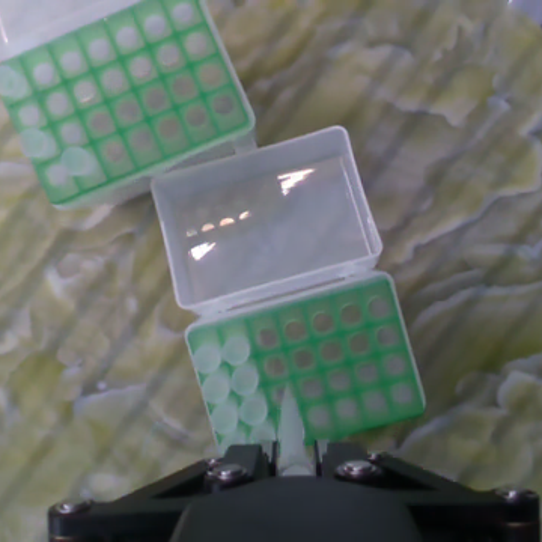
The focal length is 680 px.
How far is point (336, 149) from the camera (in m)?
0.443
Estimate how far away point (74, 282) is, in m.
0.518
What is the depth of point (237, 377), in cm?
39.0
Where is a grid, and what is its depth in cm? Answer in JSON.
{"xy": [124, 98], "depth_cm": 37.6}
